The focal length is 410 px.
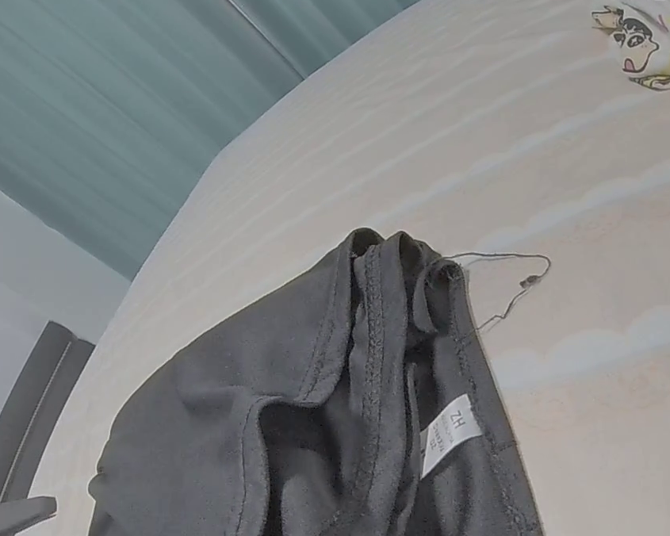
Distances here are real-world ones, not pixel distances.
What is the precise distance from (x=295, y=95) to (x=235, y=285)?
888mm

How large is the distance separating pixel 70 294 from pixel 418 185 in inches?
95.46

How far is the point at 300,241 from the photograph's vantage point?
0.36 metres

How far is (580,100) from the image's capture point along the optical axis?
22.9 cm

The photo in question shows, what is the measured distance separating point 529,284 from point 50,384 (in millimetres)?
2381

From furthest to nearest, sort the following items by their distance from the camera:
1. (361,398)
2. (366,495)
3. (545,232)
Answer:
(545,232)
(361,398)
(366,495)

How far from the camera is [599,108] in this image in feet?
0.69

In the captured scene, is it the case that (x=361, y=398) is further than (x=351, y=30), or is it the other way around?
(x=351, y=30)

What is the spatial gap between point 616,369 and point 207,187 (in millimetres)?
1115

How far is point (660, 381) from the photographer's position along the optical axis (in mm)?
97

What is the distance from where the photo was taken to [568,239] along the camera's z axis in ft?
0.53

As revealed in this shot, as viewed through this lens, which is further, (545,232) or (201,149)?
(201,149)

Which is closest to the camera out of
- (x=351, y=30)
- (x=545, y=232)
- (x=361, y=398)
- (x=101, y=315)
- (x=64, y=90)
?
(x=361, y=398)

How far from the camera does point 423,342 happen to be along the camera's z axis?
162 millimetres

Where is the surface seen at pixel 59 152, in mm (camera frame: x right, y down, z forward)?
(-1336, -622, 1890)

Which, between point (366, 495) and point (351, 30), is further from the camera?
point (351, 30)

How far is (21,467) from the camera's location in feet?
5.14

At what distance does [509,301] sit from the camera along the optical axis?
6.33 inches

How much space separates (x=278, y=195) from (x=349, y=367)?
0.38 metres

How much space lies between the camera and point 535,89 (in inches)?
10.80

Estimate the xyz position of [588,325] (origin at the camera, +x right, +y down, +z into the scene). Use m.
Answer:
(0.089, 0.016, 0.128)

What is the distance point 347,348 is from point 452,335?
43mm

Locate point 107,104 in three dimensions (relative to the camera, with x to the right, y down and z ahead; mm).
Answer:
(-981, -745, 1715)
